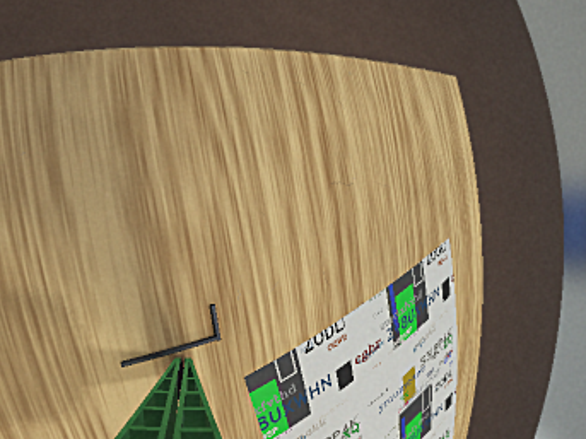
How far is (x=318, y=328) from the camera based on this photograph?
0.205m

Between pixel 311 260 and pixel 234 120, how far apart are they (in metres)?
0.087

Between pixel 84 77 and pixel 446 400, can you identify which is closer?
pixel 84 77

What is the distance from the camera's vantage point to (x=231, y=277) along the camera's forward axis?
0.172 meters

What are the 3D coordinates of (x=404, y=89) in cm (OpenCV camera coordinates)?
(9.1, -9.8, 26.2)

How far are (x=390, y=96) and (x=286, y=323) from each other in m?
0.175

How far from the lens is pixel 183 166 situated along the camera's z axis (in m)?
0.157

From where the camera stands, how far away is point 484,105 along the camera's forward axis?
2019 mm

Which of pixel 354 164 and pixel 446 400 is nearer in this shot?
pixel 354 164

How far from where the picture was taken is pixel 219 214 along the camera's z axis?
16.8cm

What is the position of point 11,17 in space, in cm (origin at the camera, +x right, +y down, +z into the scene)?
(-66.6, -51.8, 58.9)

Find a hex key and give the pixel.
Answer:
(180, 347)

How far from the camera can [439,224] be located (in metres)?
0.286

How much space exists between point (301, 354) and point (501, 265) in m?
2.370

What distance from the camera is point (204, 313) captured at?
163 mm

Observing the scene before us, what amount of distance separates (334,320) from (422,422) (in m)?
0.181

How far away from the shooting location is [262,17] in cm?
103.3

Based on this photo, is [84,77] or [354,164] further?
[354,164]
